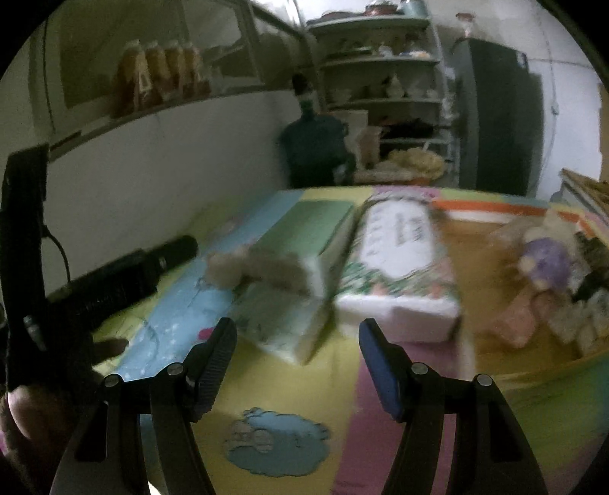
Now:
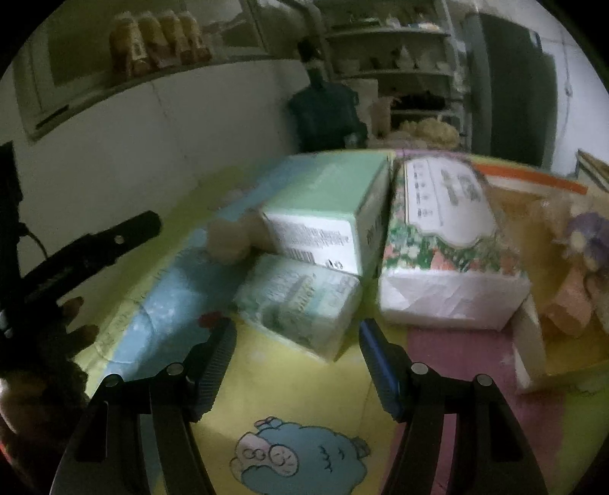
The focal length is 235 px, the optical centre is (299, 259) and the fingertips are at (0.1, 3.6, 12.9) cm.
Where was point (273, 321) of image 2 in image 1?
[258, 333]
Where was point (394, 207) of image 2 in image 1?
[353, 247]
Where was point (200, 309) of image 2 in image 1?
[199, 325]
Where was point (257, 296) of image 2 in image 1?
[246, 313]
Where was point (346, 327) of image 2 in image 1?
[315, 339]
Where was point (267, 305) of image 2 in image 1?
[254, 320]
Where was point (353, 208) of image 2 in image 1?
[319, 249]
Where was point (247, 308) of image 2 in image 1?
[238, 323]
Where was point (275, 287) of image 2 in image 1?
[261, 307]
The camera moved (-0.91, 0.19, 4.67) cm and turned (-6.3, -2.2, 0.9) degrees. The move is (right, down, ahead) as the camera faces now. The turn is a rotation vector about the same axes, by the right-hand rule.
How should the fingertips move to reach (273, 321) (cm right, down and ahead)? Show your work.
Same point in image 1: (258, 333)
Lens distortion: too large to triangulate
Depth ≈ 13.2 cm
Right of the camera = (x - centre x) · depth / focal length = (273 - 299) · 13.2 / 235 = -1.5 cm
Down from the camera = (y - centre y) · depth / focal length = (321 - 259) · 13.2 / 235 = 3.5 cm
From the fingertips = (right, down, depth) - fingertips = (-1.5, 3.5, 13.2) - (0.1, 3.6, 12.9) = (-1.6, -0.1, 0.3) cm
Between the fingers? yes
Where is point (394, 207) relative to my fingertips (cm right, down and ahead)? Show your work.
Same point in image 1: (353, 247)
Lens distortion: too large to triangulate
Depth ≈ 13.3 cm
Right of the camera ≈ 5.8 cm
Down from the camera ≈ -3.2 cm
From the fingertips = (right, down, depth) - fingertips = (5.8, -3.2, 13.3) - (0.1, 3.6, 12.9) = (5.7, -6.8, 0.4) cm
Between the fingers? no
